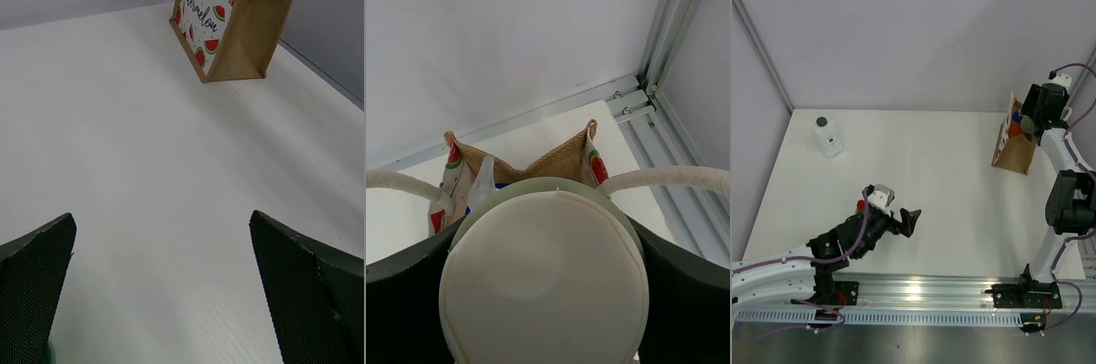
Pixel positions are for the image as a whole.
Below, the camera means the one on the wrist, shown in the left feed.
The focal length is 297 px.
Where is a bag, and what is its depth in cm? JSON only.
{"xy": [231, 39], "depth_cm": 48.9}
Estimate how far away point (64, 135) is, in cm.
42.3
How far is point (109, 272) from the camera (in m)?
0.328
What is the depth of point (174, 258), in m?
0.347
